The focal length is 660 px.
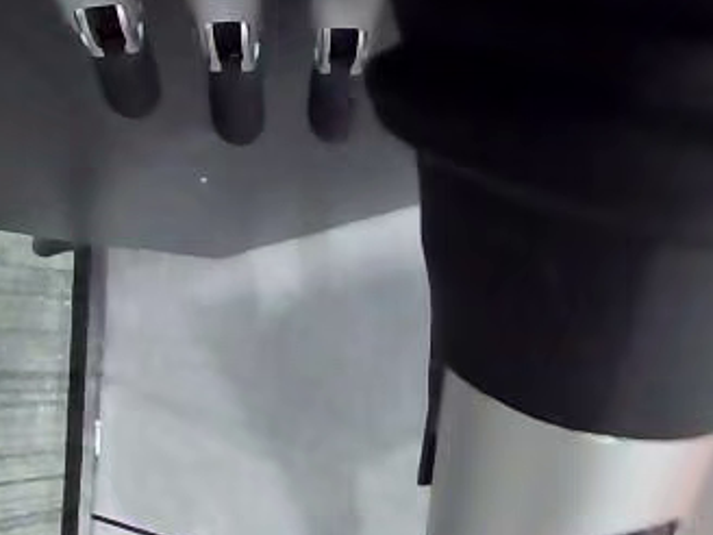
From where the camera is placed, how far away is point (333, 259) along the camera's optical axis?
1.664 ft

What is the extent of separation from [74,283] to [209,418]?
0.789ft

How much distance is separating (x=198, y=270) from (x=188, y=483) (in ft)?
0.67

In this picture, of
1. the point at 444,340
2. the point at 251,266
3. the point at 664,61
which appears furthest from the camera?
the point at 251,266

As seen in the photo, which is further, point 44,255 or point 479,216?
point 44,255

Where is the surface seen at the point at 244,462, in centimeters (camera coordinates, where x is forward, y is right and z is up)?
(57.6, -9.6, -16.6)

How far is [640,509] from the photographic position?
0.07 metres

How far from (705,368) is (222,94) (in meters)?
0.14

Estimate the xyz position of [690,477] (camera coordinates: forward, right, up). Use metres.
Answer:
(0.070, 0.035, -0.022)

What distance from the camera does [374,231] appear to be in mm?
477

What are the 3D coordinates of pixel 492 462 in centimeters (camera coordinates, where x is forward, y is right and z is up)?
(6.9, 1.4, -2.0)

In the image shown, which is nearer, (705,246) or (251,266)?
(705,246)

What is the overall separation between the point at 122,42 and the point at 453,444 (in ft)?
0.39

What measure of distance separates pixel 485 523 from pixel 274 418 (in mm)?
491

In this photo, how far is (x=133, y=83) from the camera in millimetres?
165

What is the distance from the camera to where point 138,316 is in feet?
2.43

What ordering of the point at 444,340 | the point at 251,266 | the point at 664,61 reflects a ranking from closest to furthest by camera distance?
the point at 664,61 < the point at 444,340 < the point at 251,266

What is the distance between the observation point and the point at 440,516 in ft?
0.29

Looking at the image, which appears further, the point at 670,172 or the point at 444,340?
the point at 444,340

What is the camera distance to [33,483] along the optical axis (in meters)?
0.70

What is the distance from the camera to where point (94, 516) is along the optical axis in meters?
0.74

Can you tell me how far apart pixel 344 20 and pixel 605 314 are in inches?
3.86

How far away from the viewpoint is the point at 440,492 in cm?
8.9
